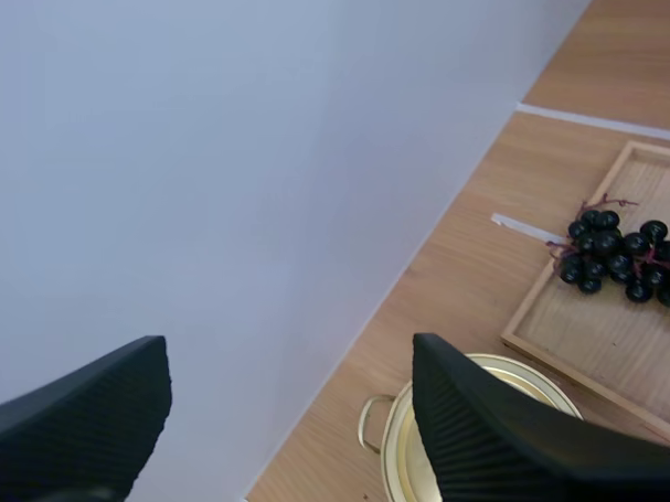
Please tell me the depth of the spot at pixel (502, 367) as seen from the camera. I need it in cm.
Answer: About 34.7 cm
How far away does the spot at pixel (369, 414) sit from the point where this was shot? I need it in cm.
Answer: About 44.6 cm
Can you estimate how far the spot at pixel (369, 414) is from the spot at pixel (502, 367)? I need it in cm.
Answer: About 15.9 cm
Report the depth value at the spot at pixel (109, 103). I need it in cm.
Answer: About 22.6 cm
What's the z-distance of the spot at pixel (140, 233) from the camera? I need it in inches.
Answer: About 10.9 in
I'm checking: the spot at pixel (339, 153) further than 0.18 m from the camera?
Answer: Yes
